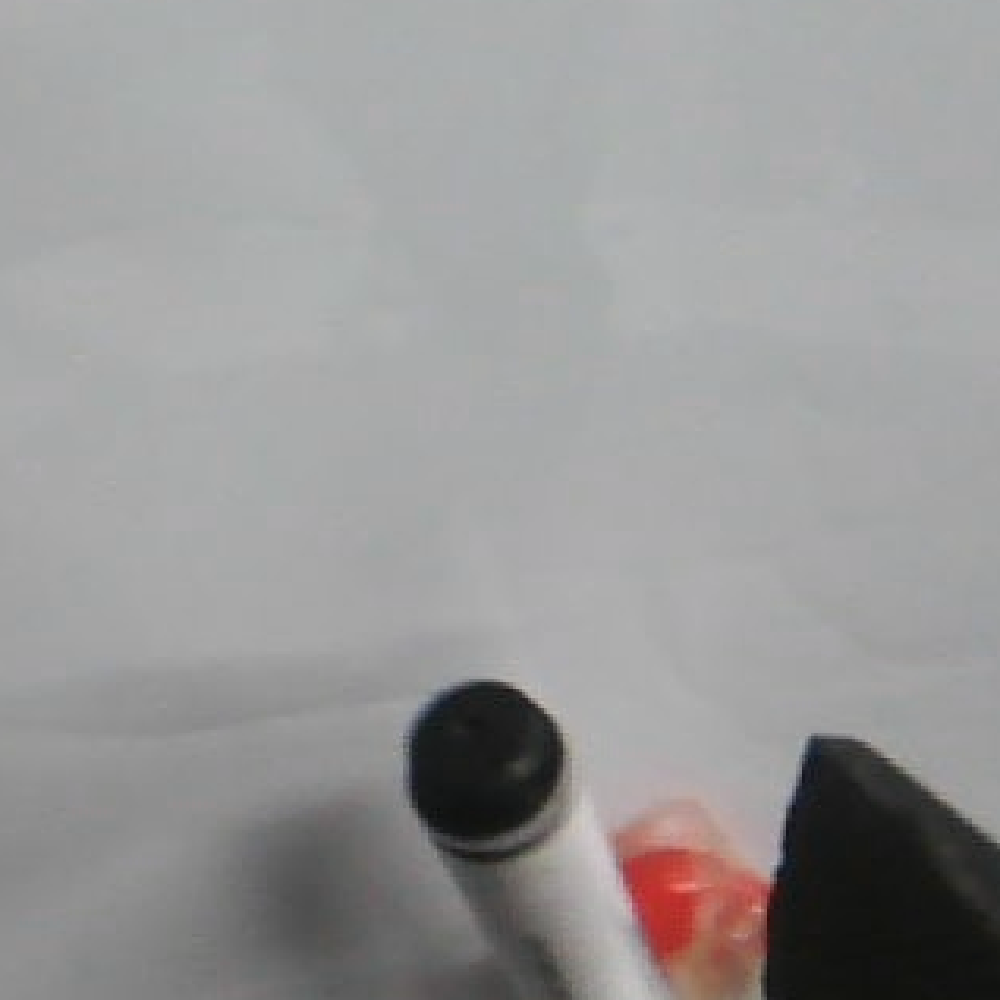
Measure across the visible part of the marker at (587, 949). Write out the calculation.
True span ≈ 1.4 cm
Edges: (513, 981), (637, 928)
Span in the image = √((637 − 513)² + (981 − 928)²) = 135 px
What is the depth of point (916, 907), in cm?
9.2
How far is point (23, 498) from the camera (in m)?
0.154
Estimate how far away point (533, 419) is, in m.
0.165
